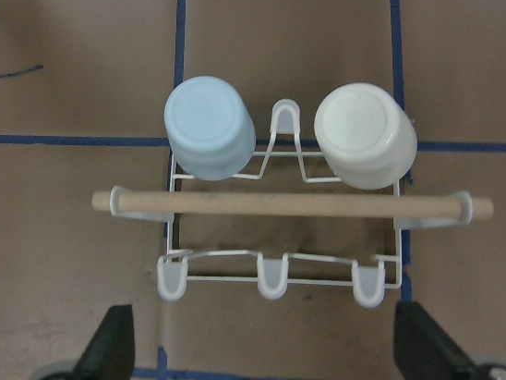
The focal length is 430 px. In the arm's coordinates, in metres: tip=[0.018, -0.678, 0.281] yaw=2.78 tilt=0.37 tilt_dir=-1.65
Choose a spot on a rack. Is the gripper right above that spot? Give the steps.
Rack: at (283, 280)
Going straight down, the gripper lands at: (270, 293)
Offset right in the image ≈ 0.009 m
Offset up in the image ≈ 0.008 m
Image right, in the arm's axes = (cos(yaw), sin(yaw)) = (cos(2.78), sin(2.78)) = (-0.935, 0.354)
Image up, in the arm's axes = (-sin(yaw), cos(yaw)) = (-0.354, -0.935)
Move = offset right · image right + offset up · image up = 0.009 · (-0.935, 0.354) + 0.008 · (-0.354, -0.935) = (-0.011, -0.004) m
Target = tip + move = (0.018, -0.678) + (-0.011, -0.004) = (0.007, -0.682) m
Distance to move = √((-0.011)² + (-0.004)²) = 0.012 m
Lined up (within 0.02 m)? 0.012 < 0.02, so yes
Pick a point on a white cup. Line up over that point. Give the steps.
White cup: at (365, 136)
Going straight down, the gripper lands at: (270, 293)
Offset right in the image ≈ 0.068 m
Offset up in the image ≈ 0.103 m
Image right, in the arm's axes = (cos(yaw), sin(yaw)) = (cos(2.78), sin(2.78)) = (-0.935, 0.354)
Image up, in the arm's axes = (-sin(yaw), cos(yaw)) = (-0.354, -0.935)
Move = offset right · image right + offset up · image up = 0.068 · (-0.935, 0.354) + 0.103 · (-0.354, -0.935) = (-0.100, -0.072) m
Target = tip + move = (0.018, -0.678) + (-0.100, -0.072) = (-0.082, -0.750) m
Distance to move = √((-0.100)² + (-0.072)²) = 0.123 m
Lined up before the move (within 0.02 m)? 0.123 ≥ 0.02, so no
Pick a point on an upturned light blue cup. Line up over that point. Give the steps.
Upturned light blue cup: at (207, 126)
Going straight down, the gripper lands at: (270, 293)
Offset right in the image ≈ -0.041 m
Offset up in the image ≈ 0.113 m
Image right, in the arm's axes = (cos(yaw), sin(yaw)) = (cos(2.78), sin(2.78)) = (-0.935, 0.354)
Image up, in the arm's axes = (-sin(yaw), cos(yaw)) = (-0.354, -0.935)
Move = offset right · image right + offset up · image up = -0.041 · (-0.935, 0.354) + 0.113 · (-0.354, -0.935) = (-0.002, -0.120) m
Target = tip + move = (0.018, -0.678) + (-0.002, -0.120) = (0.016, -0.798) m
Distance to move = √((-0.002)² + (-0.120)²) = 0.120 m
Lined up before the move (within 0.02 m)? 0.120 ≥ 0.02, so no
